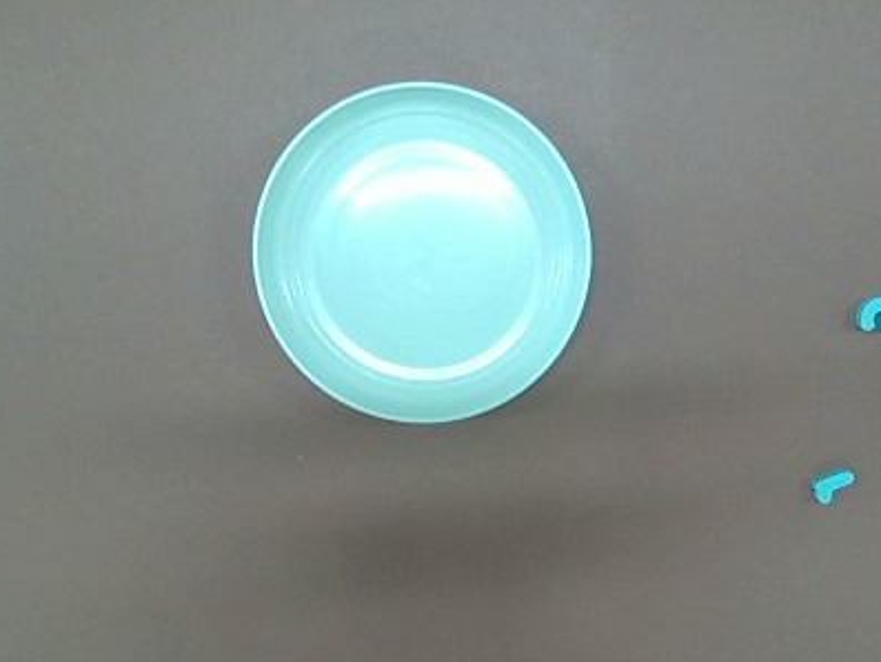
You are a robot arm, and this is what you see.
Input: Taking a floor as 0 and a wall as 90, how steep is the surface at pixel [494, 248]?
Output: 2°.
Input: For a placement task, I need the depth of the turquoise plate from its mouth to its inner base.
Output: 0.019 metres.
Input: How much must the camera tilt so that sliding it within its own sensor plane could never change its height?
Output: 7°.
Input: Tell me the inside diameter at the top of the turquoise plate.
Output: 0.185 metres.
